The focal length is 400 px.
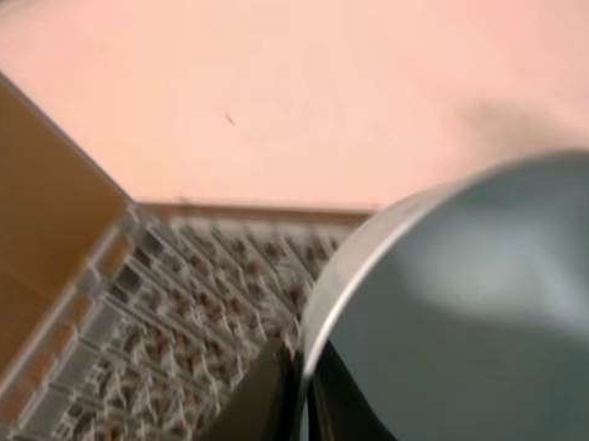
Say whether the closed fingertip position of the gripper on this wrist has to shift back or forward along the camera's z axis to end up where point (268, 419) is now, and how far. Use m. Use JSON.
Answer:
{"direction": "back", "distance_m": 0.035}

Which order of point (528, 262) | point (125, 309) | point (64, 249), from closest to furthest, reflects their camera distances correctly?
point (528, 262), point (125, 309), point (64, 249)

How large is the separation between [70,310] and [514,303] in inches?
20.13

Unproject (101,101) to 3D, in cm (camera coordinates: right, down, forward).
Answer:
(-25.9, -16.1, 53.1)

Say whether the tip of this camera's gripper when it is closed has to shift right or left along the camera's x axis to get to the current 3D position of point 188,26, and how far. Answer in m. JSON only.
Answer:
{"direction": "left", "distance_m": 0.102}

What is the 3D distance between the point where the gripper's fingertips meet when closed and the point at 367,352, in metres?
0.045

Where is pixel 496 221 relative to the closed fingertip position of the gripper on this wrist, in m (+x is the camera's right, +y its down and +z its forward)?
(0.063, -0.034, 0.026)

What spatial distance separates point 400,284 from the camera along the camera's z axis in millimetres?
130

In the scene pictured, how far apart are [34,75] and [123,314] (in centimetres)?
34.9

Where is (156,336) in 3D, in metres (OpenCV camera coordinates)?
(-0.174, 0.146, 0.501)

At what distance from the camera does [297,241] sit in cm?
48.7

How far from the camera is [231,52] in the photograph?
0.392 meters

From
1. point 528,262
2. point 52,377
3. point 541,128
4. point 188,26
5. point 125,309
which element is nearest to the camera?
point 528,262

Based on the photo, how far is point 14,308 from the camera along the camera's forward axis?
0.592m

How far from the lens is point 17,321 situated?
23.57 inches

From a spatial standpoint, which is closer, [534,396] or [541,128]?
[534,396]

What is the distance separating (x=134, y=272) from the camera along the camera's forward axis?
55.8cm

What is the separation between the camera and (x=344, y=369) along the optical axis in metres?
0.077

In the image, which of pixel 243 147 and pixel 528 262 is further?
pixel 243 147

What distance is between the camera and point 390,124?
0.388 metres

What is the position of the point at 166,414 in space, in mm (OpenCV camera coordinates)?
(-139, 211, 429)

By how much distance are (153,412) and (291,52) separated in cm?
40.3

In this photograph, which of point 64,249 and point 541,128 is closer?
point 541,128

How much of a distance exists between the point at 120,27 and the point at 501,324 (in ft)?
1.480

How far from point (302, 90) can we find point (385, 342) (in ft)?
1.033

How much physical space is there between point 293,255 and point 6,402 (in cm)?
36.2

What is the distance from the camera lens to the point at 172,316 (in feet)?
1.673
